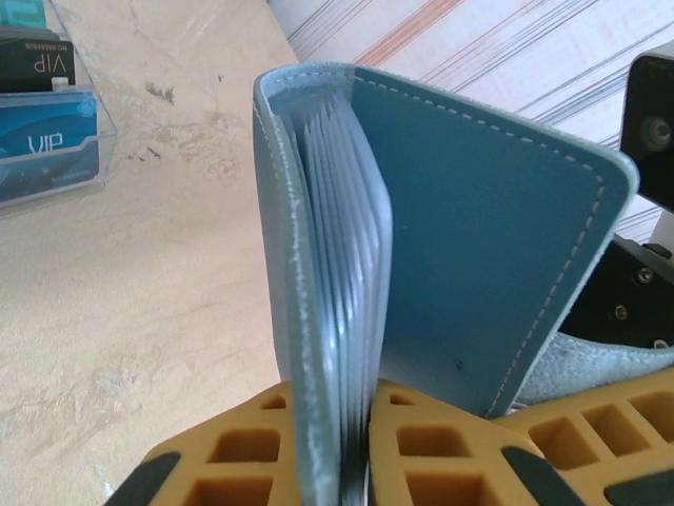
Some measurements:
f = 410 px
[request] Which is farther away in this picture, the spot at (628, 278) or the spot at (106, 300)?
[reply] spot at (106, 300)
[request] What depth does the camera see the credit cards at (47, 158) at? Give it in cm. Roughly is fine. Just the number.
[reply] 25
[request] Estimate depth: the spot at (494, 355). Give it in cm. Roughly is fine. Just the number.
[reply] 9
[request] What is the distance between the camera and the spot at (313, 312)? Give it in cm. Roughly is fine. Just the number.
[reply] 6
